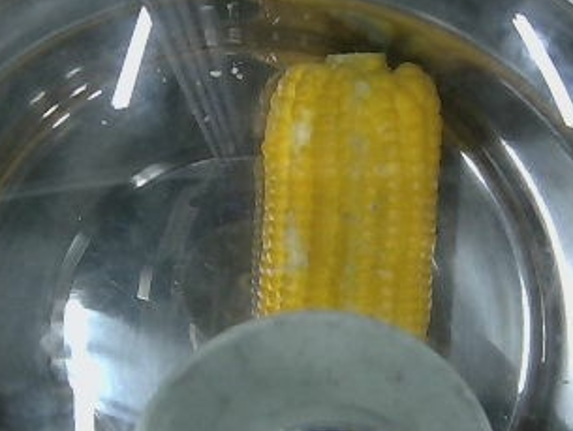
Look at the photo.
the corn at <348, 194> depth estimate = 0.24 m
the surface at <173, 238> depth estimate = 0.29 m
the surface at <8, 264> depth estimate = 0.27 m
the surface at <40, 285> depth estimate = 0.28 m
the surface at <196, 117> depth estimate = 0.27 m
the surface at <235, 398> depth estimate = 0.16 m
